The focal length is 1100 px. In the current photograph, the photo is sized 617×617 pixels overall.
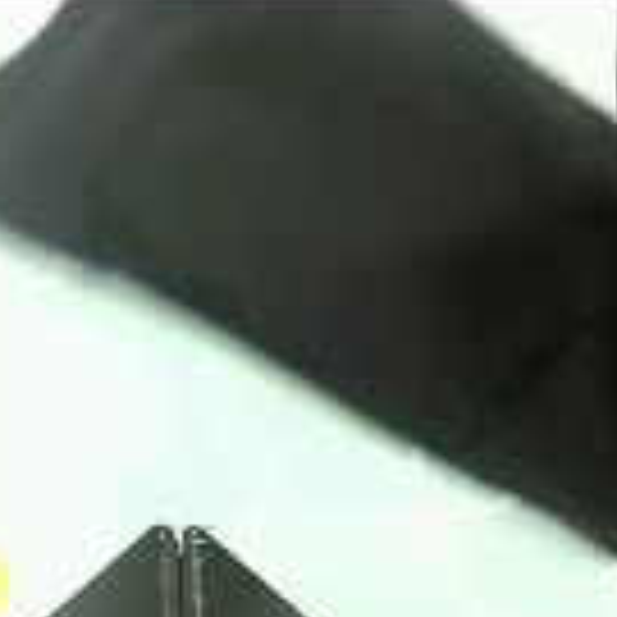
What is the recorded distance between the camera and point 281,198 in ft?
1.43

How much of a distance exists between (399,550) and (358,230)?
0.13 m

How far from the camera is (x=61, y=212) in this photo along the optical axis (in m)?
0.40

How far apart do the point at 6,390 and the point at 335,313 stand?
0.441ft

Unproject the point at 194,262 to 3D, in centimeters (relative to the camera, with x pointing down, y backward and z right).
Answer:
(-1.8, -42.0, -4.4)

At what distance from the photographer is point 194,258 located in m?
0.42

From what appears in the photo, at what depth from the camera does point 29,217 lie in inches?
15.60

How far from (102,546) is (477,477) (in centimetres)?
16.1

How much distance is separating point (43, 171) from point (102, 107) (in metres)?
0.03

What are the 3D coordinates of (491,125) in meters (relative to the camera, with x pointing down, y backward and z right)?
(-0.076, -0.480, 0.076)

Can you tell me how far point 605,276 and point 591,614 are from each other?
0.15m

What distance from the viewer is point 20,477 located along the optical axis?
1.252ft

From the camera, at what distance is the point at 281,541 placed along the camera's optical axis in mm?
420

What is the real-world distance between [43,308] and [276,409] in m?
0.10

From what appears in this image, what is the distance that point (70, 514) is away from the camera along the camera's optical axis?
38.7 cm

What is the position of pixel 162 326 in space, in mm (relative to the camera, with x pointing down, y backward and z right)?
(7, -412, -55)

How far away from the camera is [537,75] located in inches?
19.37

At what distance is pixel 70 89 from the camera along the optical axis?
0.41 m
